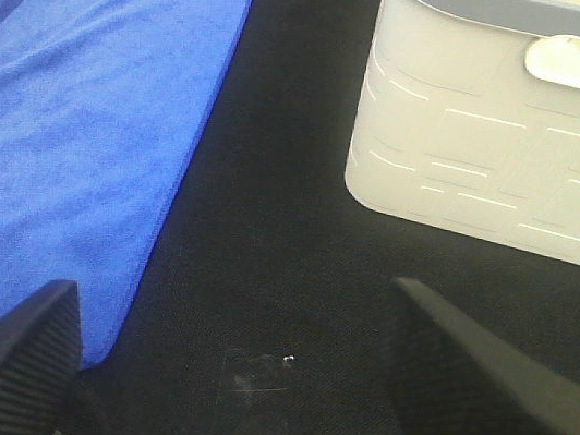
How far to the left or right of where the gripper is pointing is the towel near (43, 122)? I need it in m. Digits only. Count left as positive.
0.155
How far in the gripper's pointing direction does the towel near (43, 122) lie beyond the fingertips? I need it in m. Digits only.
0.359
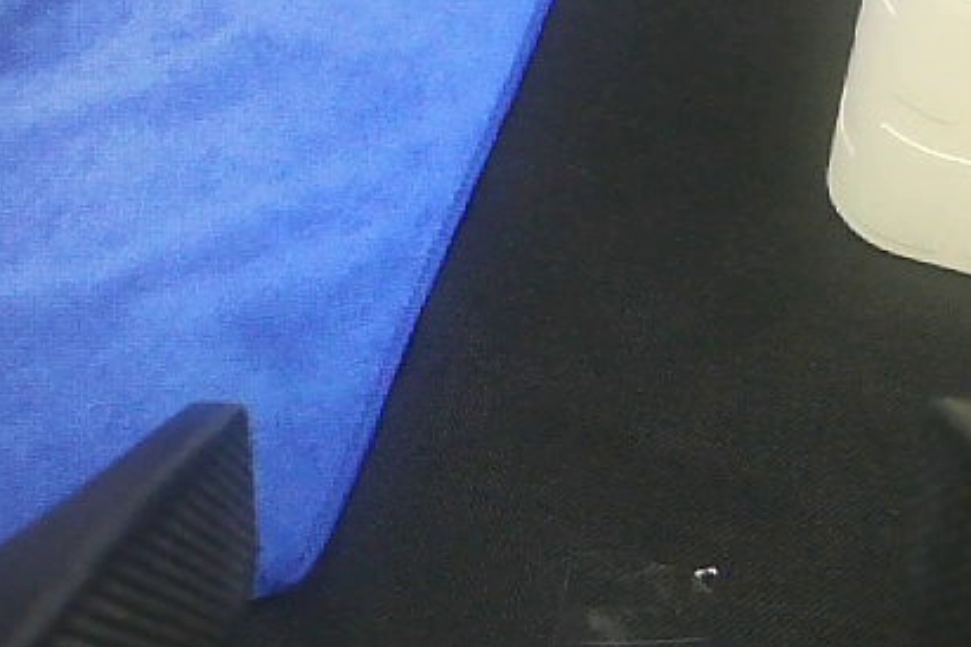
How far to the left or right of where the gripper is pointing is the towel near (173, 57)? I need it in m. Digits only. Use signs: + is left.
0.155
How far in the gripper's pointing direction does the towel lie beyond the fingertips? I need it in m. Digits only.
0.360
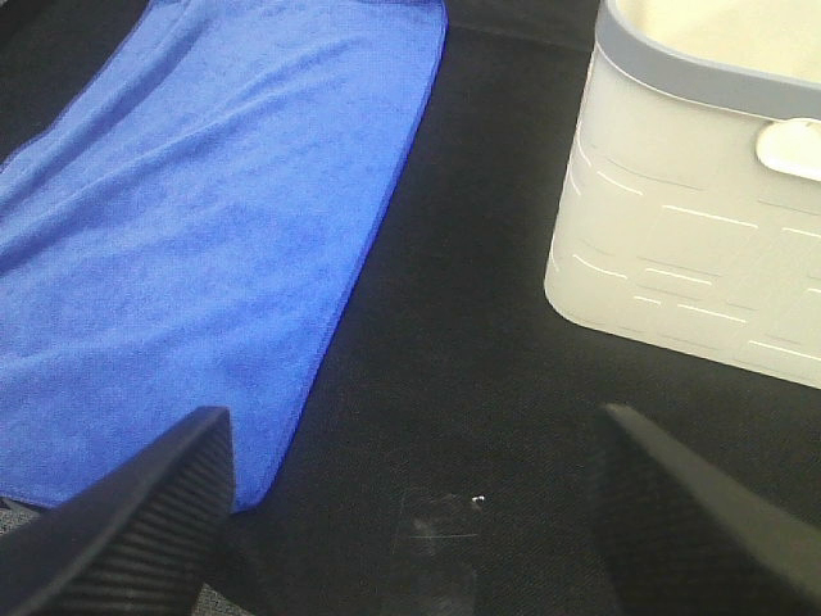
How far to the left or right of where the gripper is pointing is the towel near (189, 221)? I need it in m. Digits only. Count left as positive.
0.155
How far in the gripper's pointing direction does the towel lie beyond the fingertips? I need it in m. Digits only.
0.359
